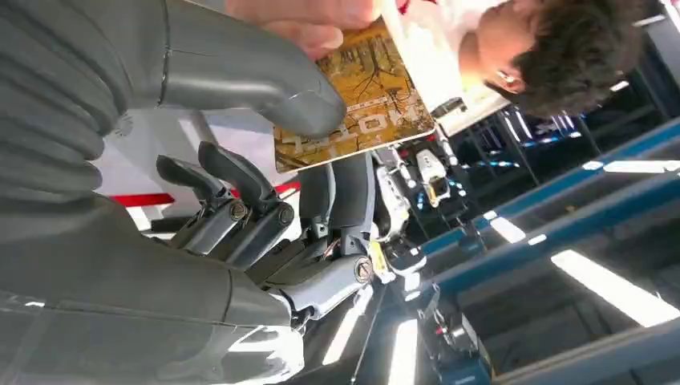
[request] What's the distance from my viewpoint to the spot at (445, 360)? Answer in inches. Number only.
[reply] 77.7
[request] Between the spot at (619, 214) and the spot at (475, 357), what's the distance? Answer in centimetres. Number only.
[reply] 266.6
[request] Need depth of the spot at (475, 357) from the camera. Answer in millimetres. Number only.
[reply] 1915
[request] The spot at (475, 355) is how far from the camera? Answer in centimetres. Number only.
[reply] 192.2
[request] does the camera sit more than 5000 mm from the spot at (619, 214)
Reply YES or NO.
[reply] NO.
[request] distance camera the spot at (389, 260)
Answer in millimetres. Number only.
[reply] 2067
